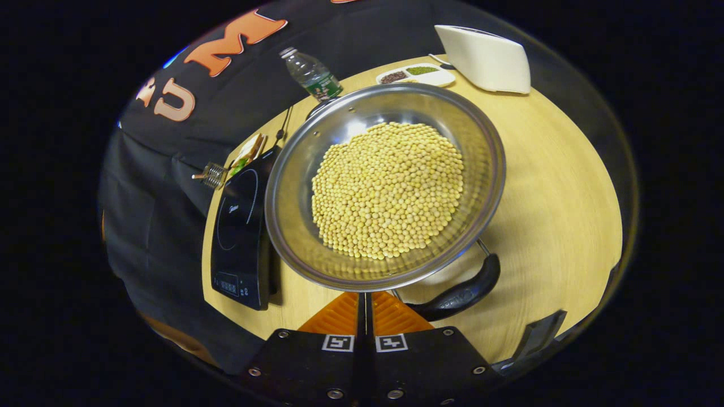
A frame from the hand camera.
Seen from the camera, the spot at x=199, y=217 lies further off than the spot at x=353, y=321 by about 75.1 cm.
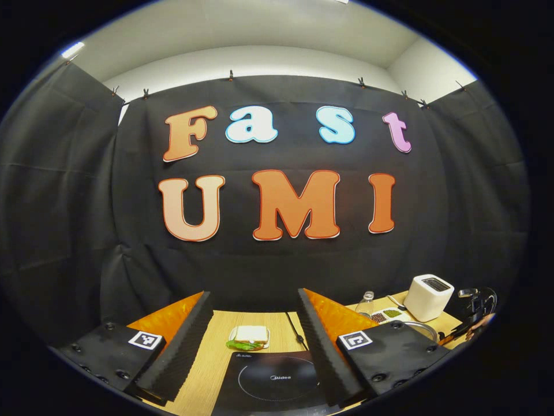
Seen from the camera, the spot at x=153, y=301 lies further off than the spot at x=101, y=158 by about 10.8 cm.
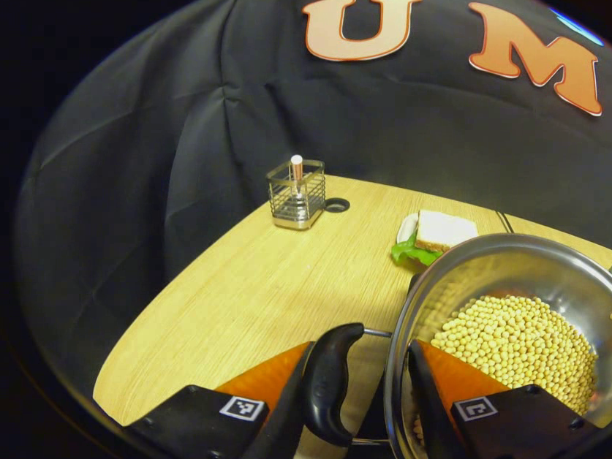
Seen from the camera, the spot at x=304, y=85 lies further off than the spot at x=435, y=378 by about 30.3 cm.
